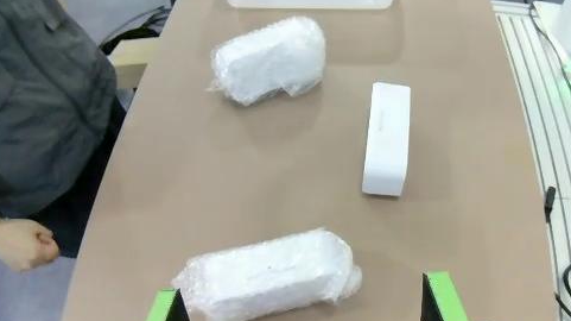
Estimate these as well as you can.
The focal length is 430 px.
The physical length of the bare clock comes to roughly 0.140 m.
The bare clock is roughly 0.047 m across.
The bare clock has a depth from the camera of 0.483 m.
